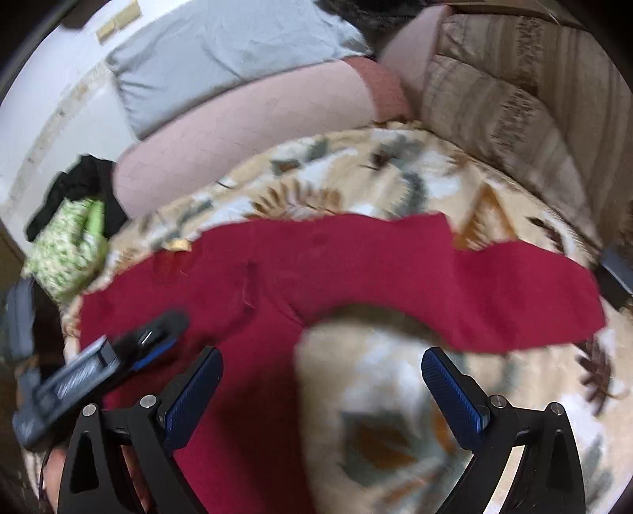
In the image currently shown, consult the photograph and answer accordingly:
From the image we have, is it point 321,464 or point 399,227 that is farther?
point 399,227

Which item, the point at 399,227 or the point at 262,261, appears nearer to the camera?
the point at 399,227

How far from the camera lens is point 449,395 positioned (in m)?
0.08

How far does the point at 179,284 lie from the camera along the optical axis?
0.29 metres

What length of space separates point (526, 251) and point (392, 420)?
0.19 metres

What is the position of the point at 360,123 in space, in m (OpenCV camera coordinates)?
(0.085, -0.314, 0.413)

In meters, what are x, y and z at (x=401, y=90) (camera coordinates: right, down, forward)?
(0.189, -0.428, 0.406)

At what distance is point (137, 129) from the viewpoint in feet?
1.34

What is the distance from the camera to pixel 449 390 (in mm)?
78

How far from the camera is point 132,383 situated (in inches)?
8.15

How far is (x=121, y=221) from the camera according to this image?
0.42 m

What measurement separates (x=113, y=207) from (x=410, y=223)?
614 millimetres

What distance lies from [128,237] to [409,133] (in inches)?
25.34

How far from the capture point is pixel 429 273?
157 mm

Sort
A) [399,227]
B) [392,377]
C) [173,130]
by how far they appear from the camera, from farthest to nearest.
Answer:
1. [173,130]
2. [399,227]
3. [392,377]

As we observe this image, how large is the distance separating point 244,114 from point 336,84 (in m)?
0.20

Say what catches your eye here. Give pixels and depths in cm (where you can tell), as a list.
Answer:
- pink bolster (245, 131): 40.1 cm
- grey pillow (222, 51)
- leaf-patterned cover (396, 178): 30.0 cm

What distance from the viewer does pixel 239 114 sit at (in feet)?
1.28
